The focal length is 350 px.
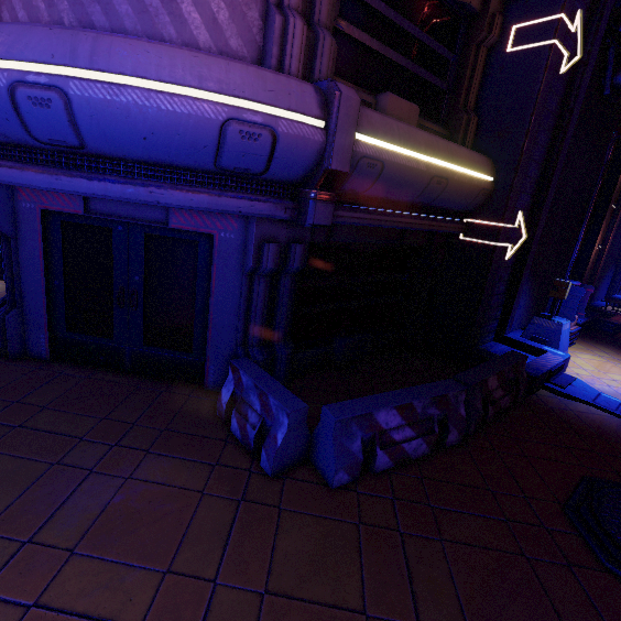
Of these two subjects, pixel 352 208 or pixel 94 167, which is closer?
pixel 94 167

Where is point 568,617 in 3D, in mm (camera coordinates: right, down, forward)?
(2338, 2776, 3445)

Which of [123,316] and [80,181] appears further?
[123,316]

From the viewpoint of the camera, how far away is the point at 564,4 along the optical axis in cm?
638

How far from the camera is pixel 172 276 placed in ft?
18.2

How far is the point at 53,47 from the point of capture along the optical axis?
3250 millimetres

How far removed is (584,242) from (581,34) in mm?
8152

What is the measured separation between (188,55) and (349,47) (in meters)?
3.27

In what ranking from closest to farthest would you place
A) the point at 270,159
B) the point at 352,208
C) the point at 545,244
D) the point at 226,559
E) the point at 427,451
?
1. the point at 226,559
2. the point at 270,159
3. the point at 427,451
4. the point at 352,208
5. the point at 545,244

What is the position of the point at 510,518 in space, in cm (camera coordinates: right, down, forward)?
(237, 246, 443)

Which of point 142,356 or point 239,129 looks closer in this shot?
point 239,129

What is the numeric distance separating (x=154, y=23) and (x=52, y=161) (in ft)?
6.69

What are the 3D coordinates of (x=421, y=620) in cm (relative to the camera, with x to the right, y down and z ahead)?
(94, 264, 320)

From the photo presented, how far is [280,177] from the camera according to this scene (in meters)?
4.42

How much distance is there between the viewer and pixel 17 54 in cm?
326

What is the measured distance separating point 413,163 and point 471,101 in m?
3.36

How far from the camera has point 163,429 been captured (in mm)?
4889

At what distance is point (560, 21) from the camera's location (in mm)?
6461

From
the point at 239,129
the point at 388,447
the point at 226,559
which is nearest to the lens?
the point at 226,559

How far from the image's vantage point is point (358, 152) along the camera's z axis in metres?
4.75

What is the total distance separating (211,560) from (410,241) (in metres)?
6.85

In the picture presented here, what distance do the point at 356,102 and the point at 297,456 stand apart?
14.9ft

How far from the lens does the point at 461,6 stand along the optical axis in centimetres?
676
